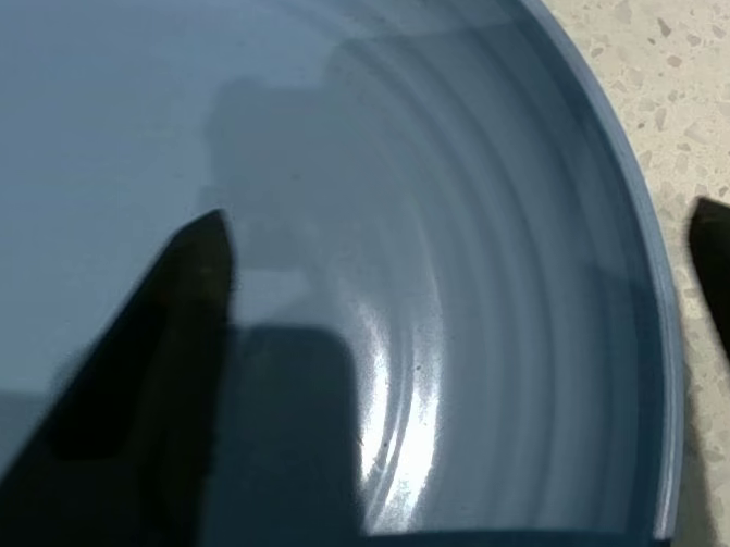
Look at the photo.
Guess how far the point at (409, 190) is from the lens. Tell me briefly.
The point at (409, 190) lies at roughly 13.8 centimeters from the camera.
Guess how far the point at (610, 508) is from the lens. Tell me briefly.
The point at (610, 508) lies at roughly 11.4 centimeters from the camera.
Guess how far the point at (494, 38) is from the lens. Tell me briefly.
The point at (494, 38) lies at roughly 13.4 centimeters from the camera.
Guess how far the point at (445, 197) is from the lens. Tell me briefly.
The point at (445, 197) lies at roughly 13.6 centimeters from the camera.
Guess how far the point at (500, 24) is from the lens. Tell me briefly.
The point at (500, 24) lies at roughly 13.3 centimeters from the camera.
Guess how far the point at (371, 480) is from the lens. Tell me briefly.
The point at (371, 480) lies at roughly 12.5 centimeters from the camera.
